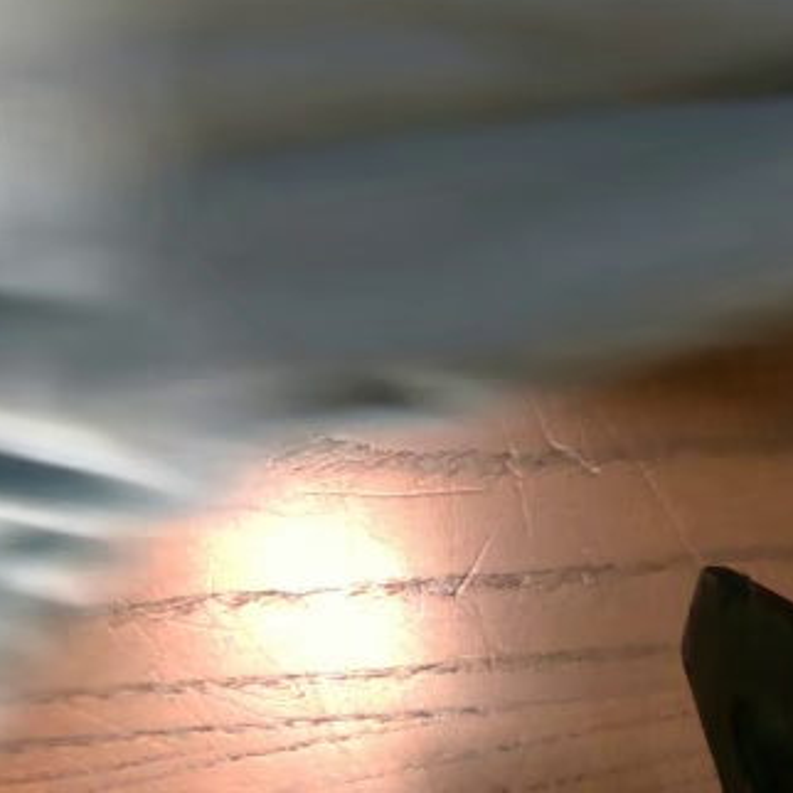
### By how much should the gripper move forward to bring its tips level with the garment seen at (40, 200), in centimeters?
The garment seen at (40, 200) is 6.8 centimeters ahead.

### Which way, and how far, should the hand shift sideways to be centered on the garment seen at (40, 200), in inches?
1.8 inches to the left to line up with the garment seen at (40, 200).

